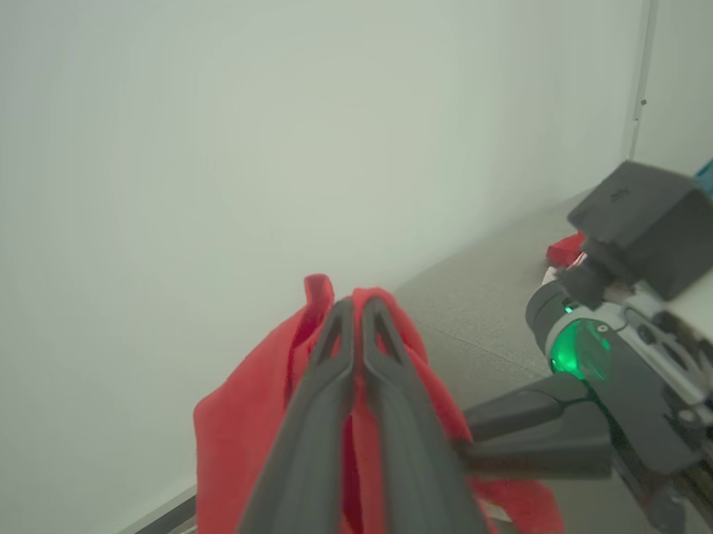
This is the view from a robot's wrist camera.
- Ranking the spot at pixel (366, 227) and the spot at pixel (199, 313) by distance from the camera, which comes out farther? Answer in a sentence.
- The spot at pixel (366, 227) is farther.
- Give me the direct distance from the spot at pixel (199, 313) to the spot at pixel (197, 143). Answer in a sentence.
- My estimate is 26.5 cm.
- Guess how far the spot at pixel (197, 143) is from the lens. Answer in a sentence.
- Its depth is about 52.7 cm.
- Camera-to-spot at pixel (24, 305) range? Tell me briefly.
- Estimated at 44.6 cm.
- How far are the spot at pixel (196, 323) and the spot at pixel (24, 305) from each other? Tell me briefly.
- Best guess: 22.1 cm.
- Estimate how far from the lens the spot at pixel (478, 44) is. Tell me briefly.
- Roughly 81.2 cm.
- Taking 150 cm as the threshold, is the spot at pixel (342, 112) beyond it from the camera?
- Nope
- distance from camera to the spot at pixel (196, 323)? Answer in a sentence.
- It's about 60.0 cm away.
